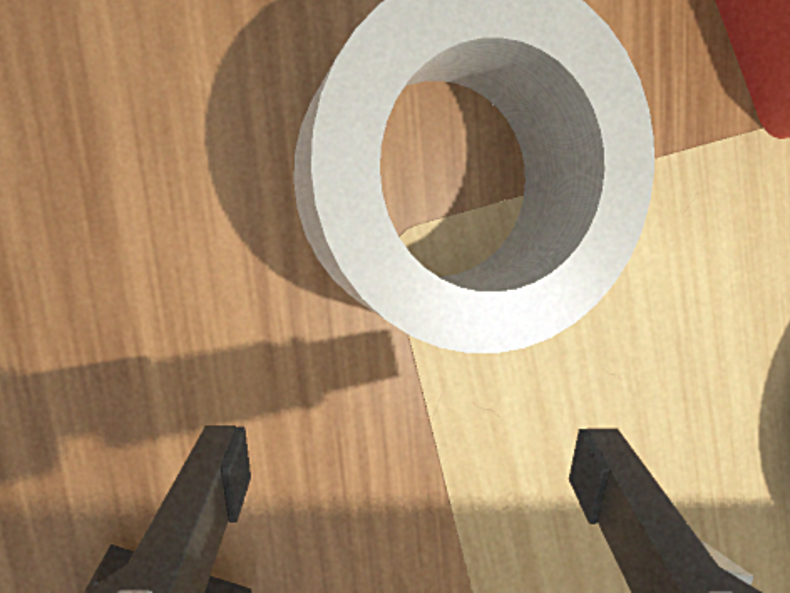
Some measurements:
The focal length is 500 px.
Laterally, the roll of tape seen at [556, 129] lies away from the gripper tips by 5.5 centimetres to the right.
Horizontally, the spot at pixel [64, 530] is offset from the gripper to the left.
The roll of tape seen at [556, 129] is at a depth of 18.1 centimetres.
